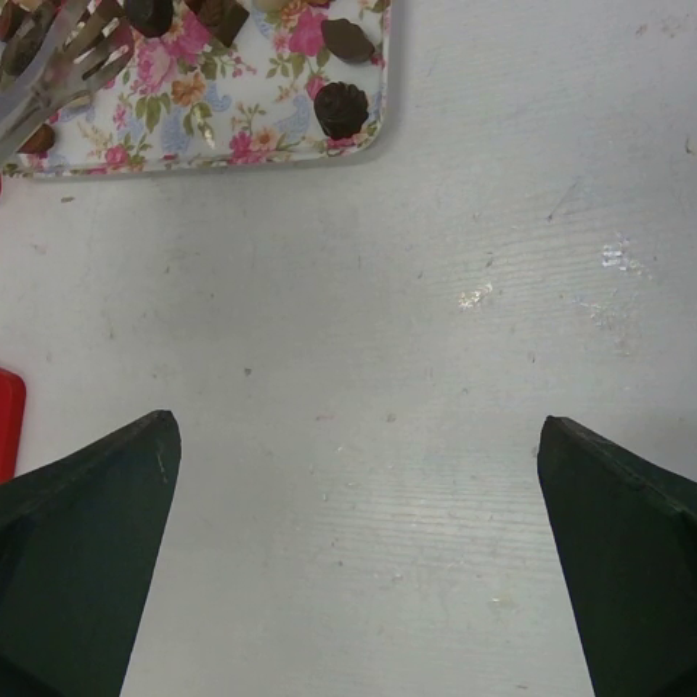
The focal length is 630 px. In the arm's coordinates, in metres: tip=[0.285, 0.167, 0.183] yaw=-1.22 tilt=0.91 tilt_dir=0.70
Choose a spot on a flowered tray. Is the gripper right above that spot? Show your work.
Flowered tray: at (205, 105)
Spot straight below the gripper: (509, 372)
Offset right in the image ≈ -0.181 m
Offset up in the image ≈ 0.156 m
Image right, in the arm's axes = (cos(yaw), sin(yaw)) = (cos(-1.22), sin(-1.22)) = (0.344, -0.939)
Image up, in the arm's axes = (-sin(yaw), cos(yaw)) = (0.939, 0.344)
Move = offset right × image right + offset up × image up = -0.181 × (0.344, -0.939) + 0.156 × (0.939, 0.344) = (0.084, 0.224) m
New position = tip + move = (0.285, 0.167) + (0.084, 0.224) = (0.369, 0.391) m
Distance to move = √(0.084² + 0.224²) = 0.239 m
Lined up (within 0.02 m)? 0.239 ≥ 0.02, so no
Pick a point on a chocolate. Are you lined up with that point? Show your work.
Chocolate: at (341, 105)
Spot straight below the gripper: (509, 372)
Offset right in the image ≈ -0.085 m
Offset up in the image ≈ 0.139 m
Image right, in the arm's axes = (cos(yaw), sin(yaw)) = (cos(-1.22), sin(-1.22)) = (0.344, -0.939)
Image up, in the arm's axes = (-sin(yaw), cos(yaw)) = (0.939, 0.344)
Move = offset right × image right + offset up × image up = -0.085 × (0.344, -0.939) + 0.139 × (0.939, 0.344) = (0.101, 0.128) m
New position = tip + move = (0.285, 0.167) + (0.101, 0.128) = (0.386, 0.295) m
Distance to move = √(0.101² + 0.128²) = 0.163 m
Lined up (within 0.02 m)? 0.163 ≥ 0.02, so no
